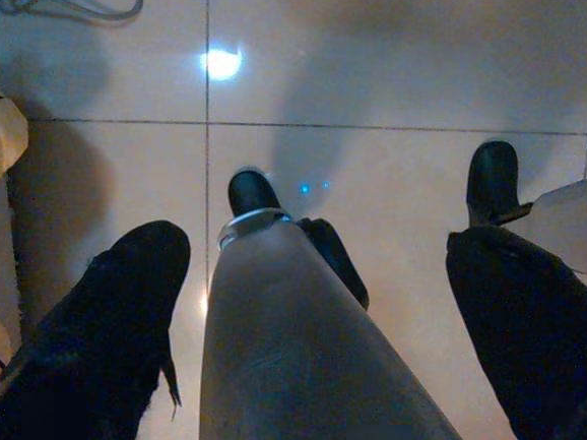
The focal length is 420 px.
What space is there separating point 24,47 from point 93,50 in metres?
0.09

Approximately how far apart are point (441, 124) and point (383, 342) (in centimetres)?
52.9

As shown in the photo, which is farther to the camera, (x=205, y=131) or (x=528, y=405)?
(x=205, y=131)

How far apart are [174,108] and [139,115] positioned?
0.159 ft

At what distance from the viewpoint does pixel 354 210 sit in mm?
626

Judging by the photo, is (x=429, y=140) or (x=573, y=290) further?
(x=429, y=140)

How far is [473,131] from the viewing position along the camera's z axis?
23.67 inches

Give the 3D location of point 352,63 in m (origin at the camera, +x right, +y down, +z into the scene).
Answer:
(0.082, -0.217, 0.572)

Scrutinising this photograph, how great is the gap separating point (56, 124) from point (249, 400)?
57.3 centimetres

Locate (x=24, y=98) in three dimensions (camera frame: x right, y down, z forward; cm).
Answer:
(-36.4, -16.5, 54.8)

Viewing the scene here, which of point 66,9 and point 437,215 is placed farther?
point 437,215

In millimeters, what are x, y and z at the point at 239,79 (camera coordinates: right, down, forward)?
(-75, -193, 566)

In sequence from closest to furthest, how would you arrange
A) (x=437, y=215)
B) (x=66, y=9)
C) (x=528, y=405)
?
(x=528, y=405), (x=66, y=9), (x=437, y=215)

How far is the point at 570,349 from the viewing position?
2.57 inches

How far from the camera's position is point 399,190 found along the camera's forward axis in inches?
24.39

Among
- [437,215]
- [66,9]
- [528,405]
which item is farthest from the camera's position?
[437,215]

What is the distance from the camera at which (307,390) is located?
0.11 m

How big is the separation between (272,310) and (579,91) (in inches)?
25.29

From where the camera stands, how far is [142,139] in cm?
56.8

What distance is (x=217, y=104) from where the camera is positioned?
567 mm

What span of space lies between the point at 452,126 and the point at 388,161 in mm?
103

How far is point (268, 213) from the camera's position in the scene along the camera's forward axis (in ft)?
1.25

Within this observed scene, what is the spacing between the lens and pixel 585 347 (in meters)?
0.06
